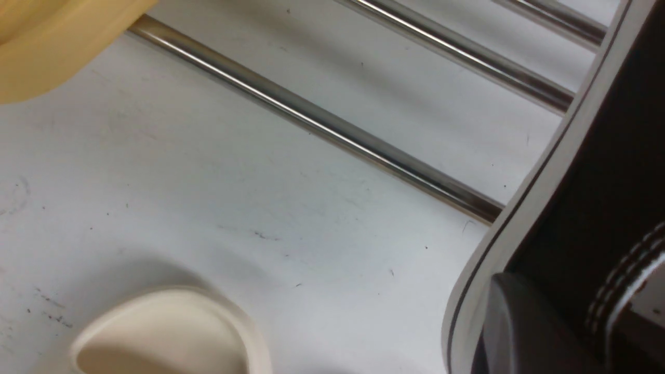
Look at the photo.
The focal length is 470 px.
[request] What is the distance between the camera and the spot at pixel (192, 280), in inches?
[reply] About 9.6 in
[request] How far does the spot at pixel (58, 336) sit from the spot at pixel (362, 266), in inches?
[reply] About 6.1 in
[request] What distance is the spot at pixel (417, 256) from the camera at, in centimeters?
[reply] About 25.8 cm
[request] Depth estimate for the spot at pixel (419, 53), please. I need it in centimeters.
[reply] About 27.0 cm
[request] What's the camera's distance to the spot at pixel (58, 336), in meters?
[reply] About 0.235 m
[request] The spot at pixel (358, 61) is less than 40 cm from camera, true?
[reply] Yes
